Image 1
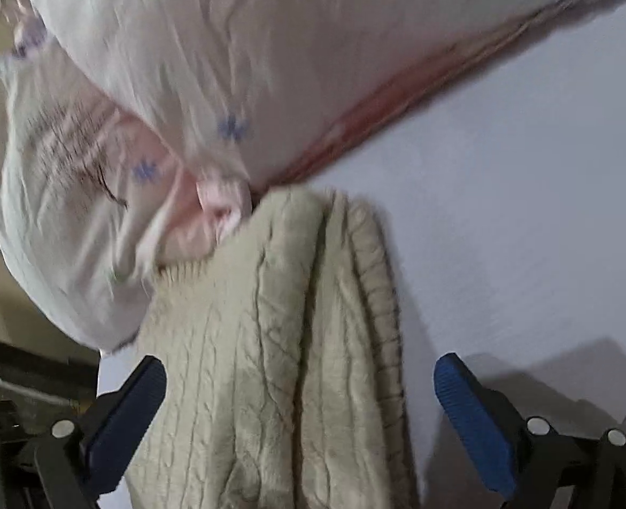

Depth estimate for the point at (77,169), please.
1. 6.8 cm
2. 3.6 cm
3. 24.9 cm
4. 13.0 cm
3
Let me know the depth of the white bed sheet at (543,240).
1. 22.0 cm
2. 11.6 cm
2
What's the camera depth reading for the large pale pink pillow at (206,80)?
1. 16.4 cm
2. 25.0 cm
1
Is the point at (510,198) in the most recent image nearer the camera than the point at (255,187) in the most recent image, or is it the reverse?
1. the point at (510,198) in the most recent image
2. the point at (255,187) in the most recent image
1
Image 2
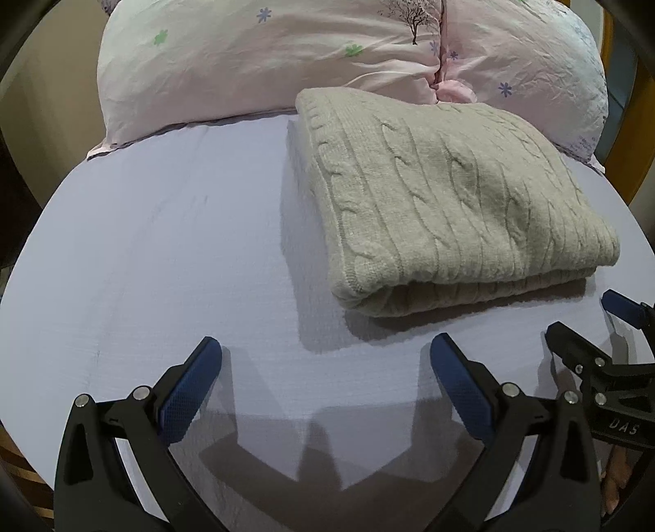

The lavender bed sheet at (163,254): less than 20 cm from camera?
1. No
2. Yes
2
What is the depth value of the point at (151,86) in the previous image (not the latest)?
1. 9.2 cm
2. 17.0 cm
2
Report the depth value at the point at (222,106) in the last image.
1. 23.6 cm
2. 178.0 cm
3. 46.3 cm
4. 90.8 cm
1
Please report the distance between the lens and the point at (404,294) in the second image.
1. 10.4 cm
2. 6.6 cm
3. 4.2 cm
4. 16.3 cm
1
